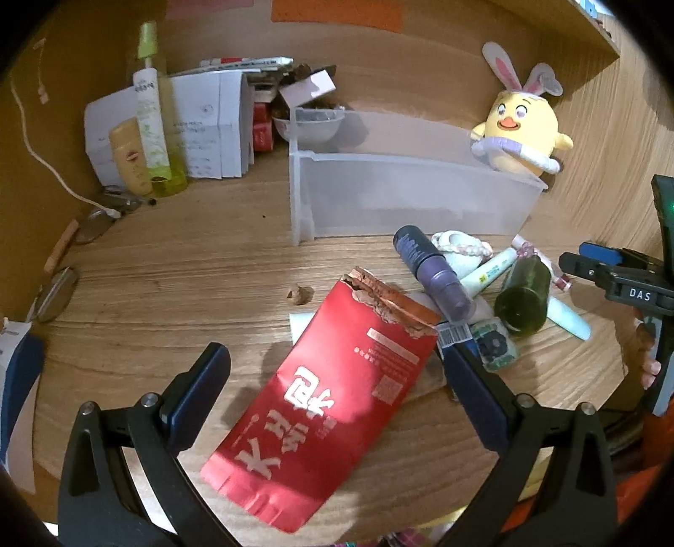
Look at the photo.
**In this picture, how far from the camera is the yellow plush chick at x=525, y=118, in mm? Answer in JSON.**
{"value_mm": 288}

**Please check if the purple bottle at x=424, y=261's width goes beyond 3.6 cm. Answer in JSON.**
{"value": false}

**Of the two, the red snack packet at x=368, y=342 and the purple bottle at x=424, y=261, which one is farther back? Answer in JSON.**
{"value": "purple bottle"}

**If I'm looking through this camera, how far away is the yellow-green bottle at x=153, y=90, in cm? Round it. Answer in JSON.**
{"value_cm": 16}

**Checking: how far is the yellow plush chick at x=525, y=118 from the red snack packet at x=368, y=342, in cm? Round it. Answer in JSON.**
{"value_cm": 45}

